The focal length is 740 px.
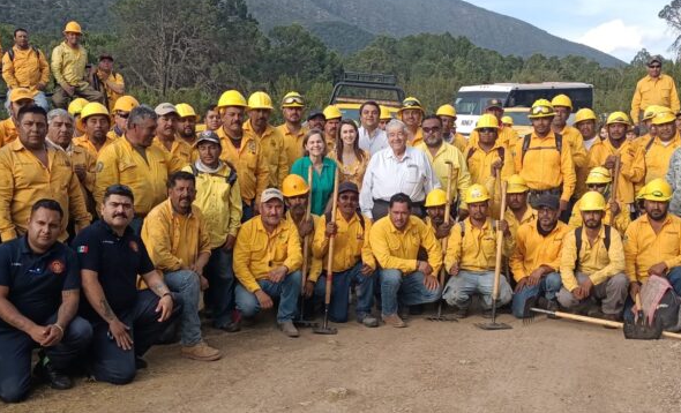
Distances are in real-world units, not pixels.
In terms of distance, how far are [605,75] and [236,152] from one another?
3844cm

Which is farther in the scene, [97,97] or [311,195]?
[97,97]

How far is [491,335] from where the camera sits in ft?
22.6

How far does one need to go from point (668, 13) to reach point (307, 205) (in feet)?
258

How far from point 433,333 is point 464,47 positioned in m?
56.6

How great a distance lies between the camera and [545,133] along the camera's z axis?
27.3 ft

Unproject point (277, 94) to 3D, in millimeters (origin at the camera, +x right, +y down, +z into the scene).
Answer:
(-2862, -5126, 33547)

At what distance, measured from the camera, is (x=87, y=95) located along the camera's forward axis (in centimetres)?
1100

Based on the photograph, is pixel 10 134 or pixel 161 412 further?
pixel 10 134

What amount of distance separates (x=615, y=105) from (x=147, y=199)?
27.3 metres

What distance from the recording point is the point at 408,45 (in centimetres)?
6061

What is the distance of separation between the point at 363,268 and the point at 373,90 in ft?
24.6

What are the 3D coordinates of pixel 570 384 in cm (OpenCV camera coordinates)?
(171, 132, 550)

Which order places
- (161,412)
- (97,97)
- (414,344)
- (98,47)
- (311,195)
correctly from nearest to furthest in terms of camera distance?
(161,412) → (414,344) → (311,195) → (97,97) → (98,47)

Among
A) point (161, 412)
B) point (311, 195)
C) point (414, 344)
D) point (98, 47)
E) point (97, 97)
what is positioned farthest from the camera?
point (98, 47)

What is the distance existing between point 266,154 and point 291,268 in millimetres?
1489

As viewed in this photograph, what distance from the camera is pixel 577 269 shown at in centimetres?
737

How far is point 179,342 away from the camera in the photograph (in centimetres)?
662

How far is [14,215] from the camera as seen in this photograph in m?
5.68

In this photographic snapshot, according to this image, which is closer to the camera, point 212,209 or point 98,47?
point 212,209

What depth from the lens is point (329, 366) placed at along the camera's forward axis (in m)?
5.92

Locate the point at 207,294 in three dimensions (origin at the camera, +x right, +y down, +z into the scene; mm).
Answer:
(-1324, 875, 7386)

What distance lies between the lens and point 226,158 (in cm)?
741
